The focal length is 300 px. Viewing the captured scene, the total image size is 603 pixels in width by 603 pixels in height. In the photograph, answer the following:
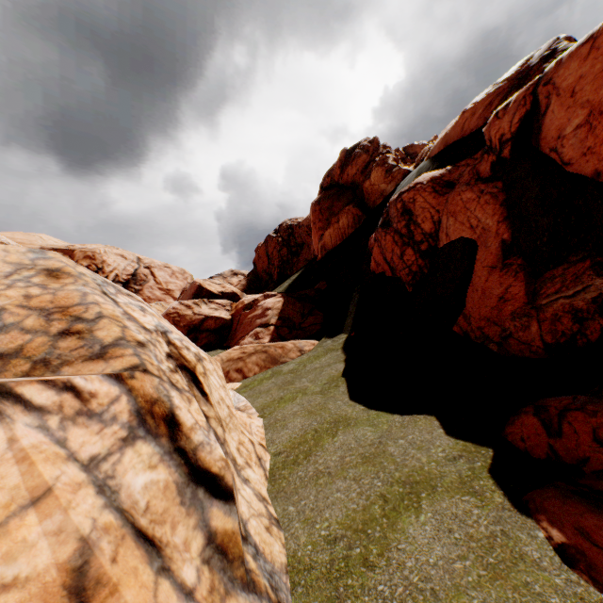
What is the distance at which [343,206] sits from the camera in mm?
30453

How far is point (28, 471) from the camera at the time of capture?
2.73 m

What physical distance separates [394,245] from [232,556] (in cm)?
1347

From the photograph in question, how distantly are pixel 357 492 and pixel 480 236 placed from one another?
9507mm

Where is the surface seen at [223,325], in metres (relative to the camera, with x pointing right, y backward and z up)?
(-6.44, -24.98, -1.99)

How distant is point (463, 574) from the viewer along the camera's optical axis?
429 cm

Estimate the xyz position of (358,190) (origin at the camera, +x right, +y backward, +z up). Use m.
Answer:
(5.53, -29.23, 10.73)

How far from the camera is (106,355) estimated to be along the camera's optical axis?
15.1 ft

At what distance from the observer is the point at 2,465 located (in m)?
2.65

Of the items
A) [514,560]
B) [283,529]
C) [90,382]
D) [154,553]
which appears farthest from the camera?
[283,529]

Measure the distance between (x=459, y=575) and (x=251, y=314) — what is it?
20.2 metres

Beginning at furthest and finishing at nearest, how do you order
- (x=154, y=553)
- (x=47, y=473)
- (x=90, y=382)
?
(x=90, y=382) > (x=154, y=553) > (x=47, y=473)

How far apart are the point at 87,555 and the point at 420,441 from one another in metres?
6.66

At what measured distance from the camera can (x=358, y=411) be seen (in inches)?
364

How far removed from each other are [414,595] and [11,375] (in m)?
6.20

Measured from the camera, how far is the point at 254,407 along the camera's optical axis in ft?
37.1

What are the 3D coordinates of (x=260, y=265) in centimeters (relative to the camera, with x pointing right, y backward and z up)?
(-737, -5419, 652)

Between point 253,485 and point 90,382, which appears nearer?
point 90,382

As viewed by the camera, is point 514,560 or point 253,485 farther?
point 253,485

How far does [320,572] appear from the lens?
15.8 ft

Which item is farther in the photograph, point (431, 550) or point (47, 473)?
point (431, 550)

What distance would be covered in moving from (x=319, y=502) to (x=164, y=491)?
3679mm

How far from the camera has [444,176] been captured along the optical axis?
13.4m
